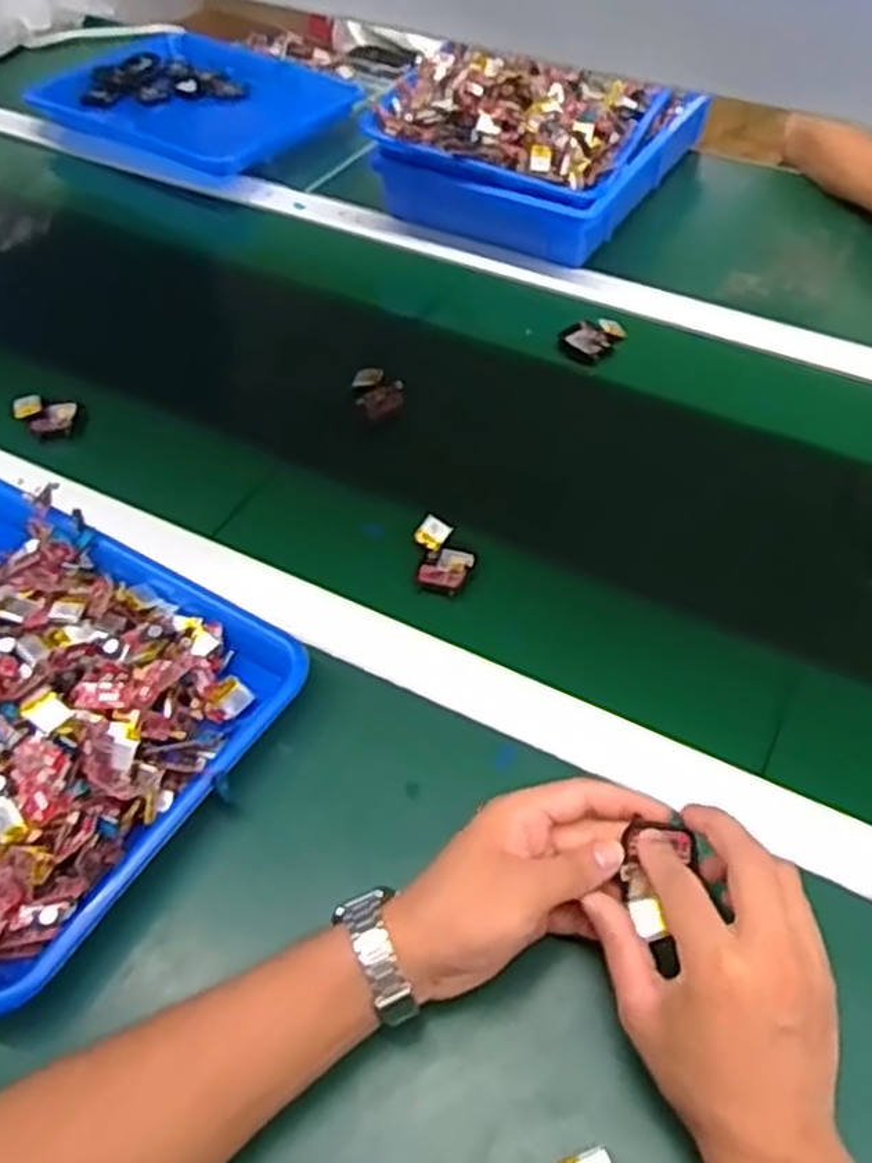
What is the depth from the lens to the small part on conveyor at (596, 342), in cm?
79.7
